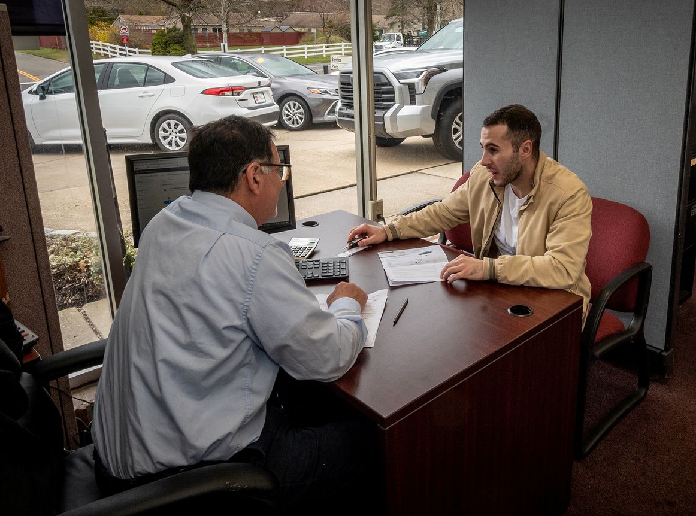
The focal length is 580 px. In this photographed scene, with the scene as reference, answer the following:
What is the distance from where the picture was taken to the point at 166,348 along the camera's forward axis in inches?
46.4

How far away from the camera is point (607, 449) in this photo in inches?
85.6

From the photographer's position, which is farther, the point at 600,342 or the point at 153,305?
the point at 600,342

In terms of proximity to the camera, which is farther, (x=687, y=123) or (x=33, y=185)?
(x=687, y=123)

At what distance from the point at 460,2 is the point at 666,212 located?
6.82ft

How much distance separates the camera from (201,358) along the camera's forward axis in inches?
46.8

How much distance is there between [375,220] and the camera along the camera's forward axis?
368 cm

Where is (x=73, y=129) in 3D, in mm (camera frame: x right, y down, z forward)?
(-1172, -549, 2470)

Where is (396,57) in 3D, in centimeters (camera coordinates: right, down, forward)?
(32, -132, 380)

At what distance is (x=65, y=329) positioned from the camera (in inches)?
111

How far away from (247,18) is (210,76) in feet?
1.28

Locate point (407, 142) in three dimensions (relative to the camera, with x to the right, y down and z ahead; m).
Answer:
(0.42, -0.82, 4.12)

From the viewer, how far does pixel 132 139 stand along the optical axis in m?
2.82

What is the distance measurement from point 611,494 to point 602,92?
64.0 inches

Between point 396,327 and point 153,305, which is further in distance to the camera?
point 396,327

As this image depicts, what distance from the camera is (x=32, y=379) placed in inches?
55.1

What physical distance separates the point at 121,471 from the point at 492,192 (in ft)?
5.27

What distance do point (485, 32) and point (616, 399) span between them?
185 centimetres

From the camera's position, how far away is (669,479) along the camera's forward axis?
200 cm

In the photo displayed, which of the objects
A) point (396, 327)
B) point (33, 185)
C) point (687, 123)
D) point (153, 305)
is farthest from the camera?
point (687, 123)

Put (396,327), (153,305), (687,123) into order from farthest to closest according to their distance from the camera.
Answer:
1. (687,123)
2. (396,327)
3. (153,305)

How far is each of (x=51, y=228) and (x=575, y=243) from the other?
2.29m

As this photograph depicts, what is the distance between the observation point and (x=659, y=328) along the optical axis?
8.39 ft
